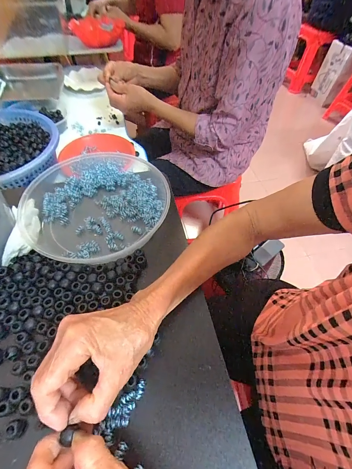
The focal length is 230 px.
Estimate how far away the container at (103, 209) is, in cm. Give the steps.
Endpoints: (17, 209), (169, 209)
True span ≈ 25.8 cm
Span in the image = 169 − 17 = 152 px
Depth = focal length × true span ÷ span in the image = 230 × 25.8 ÷ 152 = 39.0 cm
